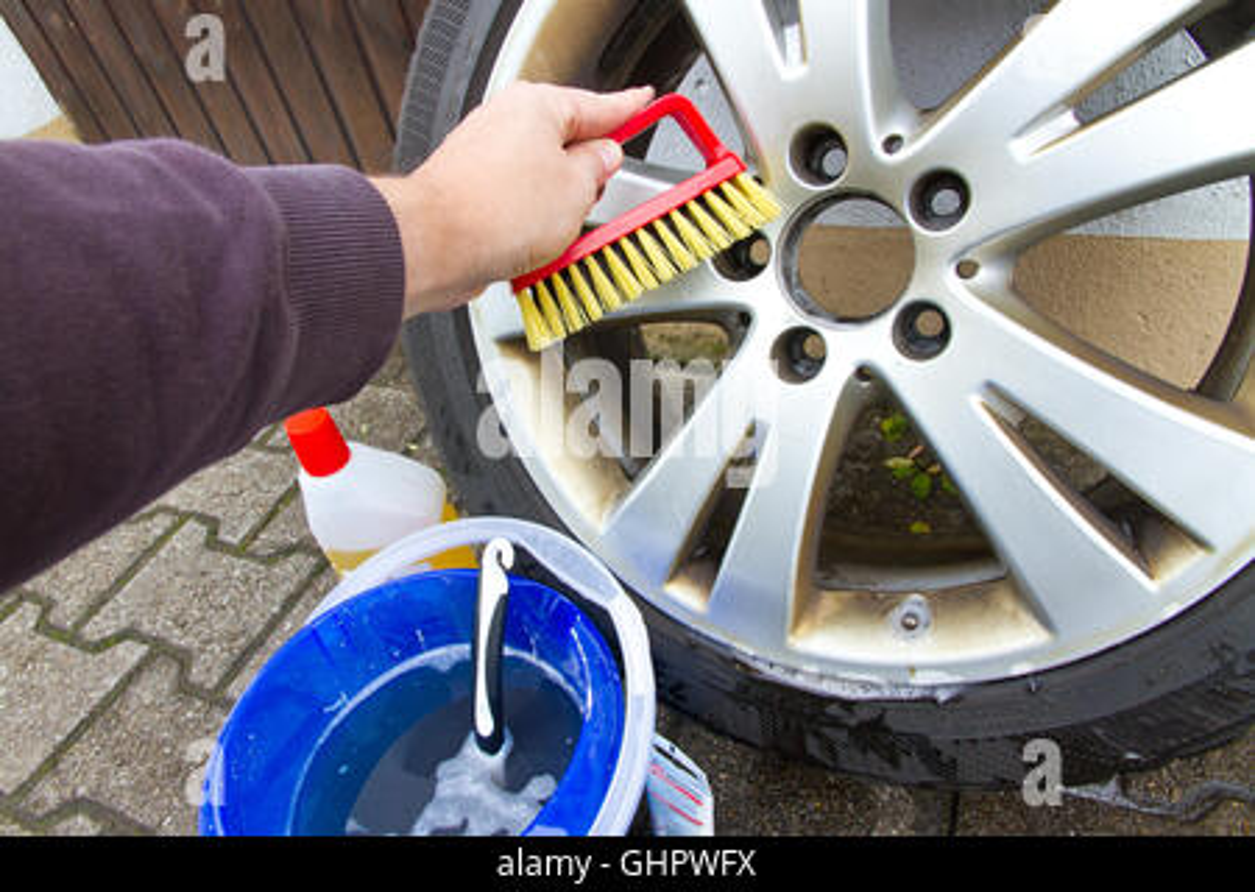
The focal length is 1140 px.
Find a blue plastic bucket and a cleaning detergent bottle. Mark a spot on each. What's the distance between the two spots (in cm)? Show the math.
Blue plastic bucket: at (397, 695), depth ~ 66.0 cm
Cleaning detergent bottle: at (363, 494), depth ~ 75.3 cm
Offset in the image plane ~ 12.0 cm
Depth offset = 75.3 - 66.0 = 9.3 cm
Distance = sqrt(offset in the image plane**2 + depth offset**2) = sqrt(12.0**2 + 9.3**2) = 15.2 cm
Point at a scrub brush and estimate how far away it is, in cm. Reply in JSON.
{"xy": [648, 235], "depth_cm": 64.3}
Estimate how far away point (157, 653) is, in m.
0.918
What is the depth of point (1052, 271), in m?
0.853
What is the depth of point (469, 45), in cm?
69.8
